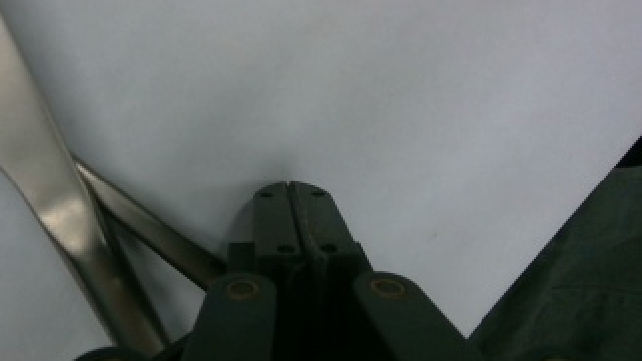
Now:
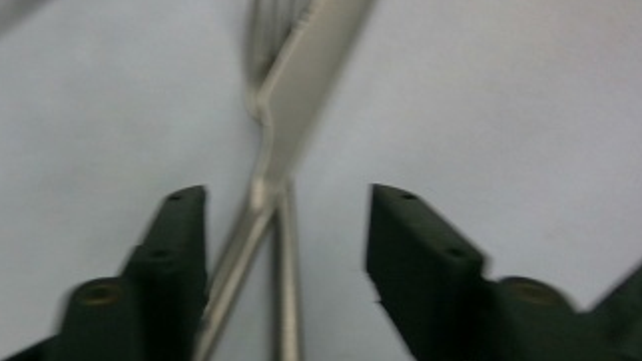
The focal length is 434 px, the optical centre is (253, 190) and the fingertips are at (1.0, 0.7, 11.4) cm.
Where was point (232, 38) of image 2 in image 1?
out of view
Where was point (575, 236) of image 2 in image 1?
[465, 228]
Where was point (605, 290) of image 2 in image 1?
[506, 289]
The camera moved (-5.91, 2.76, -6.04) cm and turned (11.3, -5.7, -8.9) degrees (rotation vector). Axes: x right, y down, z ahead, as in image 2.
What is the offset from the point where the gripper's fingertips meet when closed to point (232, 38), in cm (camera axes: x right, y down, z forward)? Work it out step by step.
Same point in image 1: out of view, so can't triangulate
Estimated depth ~ 15.2 cm
Right of the camera = (x - centre x) * depth / focal length = (232 - 253) * 15.2 / 434 = -0.7 cm
Down from the camera = (y - centre y) * depth / focal length = (38 - 190) * 15.2 / 434 = -5.3 cm
From the fingertips = (right, down, depth) - fingertips = (-0.7, -5.3, 15.2) - (1.0, 0.7, 11.4) = (-1.7, -6.0, 3.8) cm
Between the fingers? no
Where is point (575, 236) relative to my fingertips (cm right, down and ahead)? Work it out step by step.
Same point in image 1: (465, 228)
Lens distortion: small
Corrected for the turn = (465, 228) rotated by (-11.3, 5.7, 8.9) degrees = (517, 362)
Disparity in y = 362 - 236 = 126 px
Pixels from centre = 362 - 190 = 172 px
Depth = (focal length * move down - pixels from centre * move ahead) / disparity = (434 * 2.76 - 172 * (-6.04)) / 126 = (1197.84 - (-1038.88)) / 126 = 2236.72 / 126 = 17.8 cm
Right of the camera ~ 13.4 cm
Down from the camera ~ 1.9 cm
From the fingertips = (right, down, depth) - fingertips = (13.4, 1.9, 17.8) - (1.0, 0.7, 11.4) = (12.4, 1.2, 6.4) cm
Between the fingers? no
